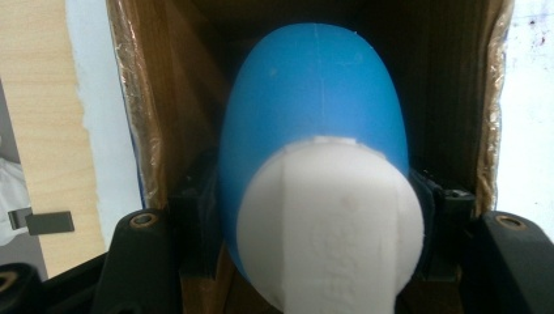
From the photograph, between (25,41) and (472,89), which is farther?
(25,41)

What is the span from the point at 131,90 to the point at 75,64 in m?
0.23

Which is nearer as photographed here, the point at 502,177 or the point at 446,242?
the point at 446,242

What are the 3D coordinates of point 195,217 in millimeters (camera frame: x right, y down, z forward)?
(-20, 15, 69)

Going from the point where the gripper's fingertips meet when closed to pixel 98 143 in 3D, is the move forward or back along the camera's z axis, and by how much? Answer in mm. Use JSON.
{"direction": "forward", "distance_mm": 139}

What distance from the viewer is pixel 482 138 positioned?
8.0 cm

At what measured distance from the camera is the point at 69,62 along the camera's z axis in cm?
24.5

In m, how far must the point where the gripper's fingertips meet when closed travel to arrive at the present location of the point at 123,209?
0.22

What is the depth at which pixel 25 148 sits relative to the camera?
0.864 ft

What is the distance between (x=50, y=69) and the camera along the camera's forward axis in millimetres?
248

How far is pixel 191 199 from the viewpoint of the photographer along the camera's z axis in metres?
0.07

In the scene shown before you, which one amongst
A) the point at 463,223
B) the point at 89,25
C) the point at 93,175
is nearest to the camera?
the point at 463,223

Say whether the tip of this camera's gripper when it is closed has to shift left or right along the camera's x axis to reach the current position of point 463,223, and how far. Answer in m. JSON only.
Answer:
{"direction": "right", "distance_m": 0.037}

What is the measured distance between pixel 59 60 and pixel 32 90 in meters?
0.04

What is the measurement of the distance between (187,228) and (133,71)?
4.4 cm

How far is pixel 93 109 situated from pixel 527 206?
390 mm

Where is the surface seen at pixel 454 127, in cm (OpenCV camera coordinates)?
(5.9, -1.0, 9.4)

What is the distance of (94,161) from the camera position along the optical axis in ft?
0.84

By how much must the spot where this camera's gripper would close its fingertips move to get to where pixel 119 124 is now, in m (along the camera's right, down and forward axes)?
(-0.148, -0.036, 0.135)

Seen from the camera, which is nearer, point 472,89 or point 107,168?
point 472,89

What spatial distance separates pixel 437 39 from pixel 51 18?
29.5cm

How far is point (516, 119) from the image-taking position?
23.5cm

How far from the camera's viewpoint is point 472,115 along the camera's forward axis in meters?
0.08

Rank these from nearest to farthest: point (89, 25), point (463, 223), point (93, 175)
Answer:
point (463, 223) → point (89, 25) → point (93, 175)

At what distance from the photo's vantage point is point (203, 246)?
0.236 feet

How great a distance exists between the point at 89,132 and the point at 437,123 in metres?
0.27

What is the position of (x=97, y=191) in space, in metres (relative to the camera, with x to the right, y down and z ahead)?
(-0.168, 0.032, 0.263)
